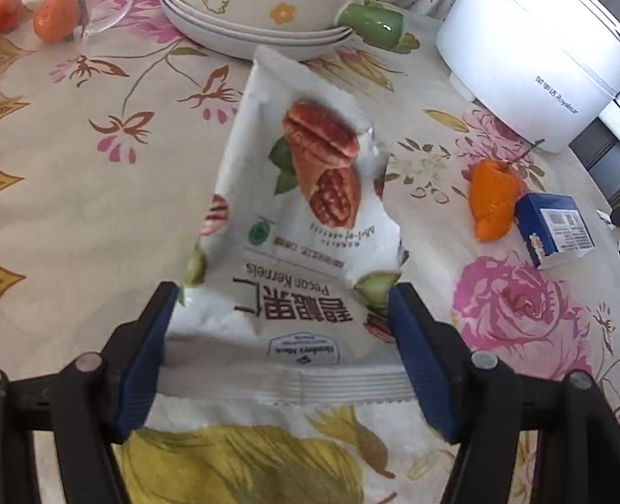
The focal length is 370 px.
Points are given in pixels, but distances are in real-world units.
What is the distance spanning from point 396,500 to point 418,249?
5.64 inches

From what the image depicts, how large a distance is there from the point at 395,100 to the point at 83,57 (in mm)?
247

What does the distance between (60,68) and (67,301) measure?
0.533ft

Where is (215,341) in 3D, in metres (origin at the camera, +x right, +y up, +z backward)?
(-0.027, -0.027, -0.103)

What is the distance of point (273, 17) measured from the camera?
0.644ft

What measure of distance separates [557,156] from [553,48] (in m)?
0.17

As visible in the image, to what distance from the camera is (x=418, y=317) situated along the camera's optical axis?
96mm

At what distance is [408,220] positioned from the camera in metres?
0.22

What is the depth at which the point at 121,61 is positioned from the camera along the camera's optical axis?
0.20 meters

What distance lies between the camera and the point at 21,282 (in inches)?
4.87

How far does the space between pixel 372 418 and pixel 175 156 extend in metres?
0.17

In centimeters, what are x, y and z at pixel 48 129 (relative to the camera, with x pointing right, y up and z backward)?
(-14.8, 6.4, -15.8)

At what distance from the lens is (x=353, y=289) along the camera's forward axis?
119 millimetres

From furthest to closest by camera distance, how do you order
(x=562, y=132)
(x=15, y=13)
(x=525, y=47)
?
(x=562, y=132)
(x=525, y=47)
(x=15, y=13)

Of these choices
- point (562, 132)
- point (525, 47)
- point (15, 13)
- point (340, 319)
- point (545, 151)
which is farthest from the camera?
point (545, 151)

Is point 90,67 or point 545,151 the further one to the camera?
point 545,151

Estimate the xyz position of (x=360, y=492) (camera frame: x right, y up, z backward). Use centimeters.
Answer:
(2.5, -11.1, -14.0)

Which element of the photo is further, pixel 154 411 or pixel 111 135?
pixel 111 135

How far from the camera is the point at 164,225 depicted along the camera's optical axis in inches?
6.46

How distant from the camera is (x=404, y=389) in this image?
0.12 metres

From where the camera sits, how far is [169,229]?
164mm

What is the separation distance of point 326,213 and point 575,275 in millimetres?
281

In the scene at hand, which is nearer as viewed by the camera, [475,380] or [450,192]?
[475,380]
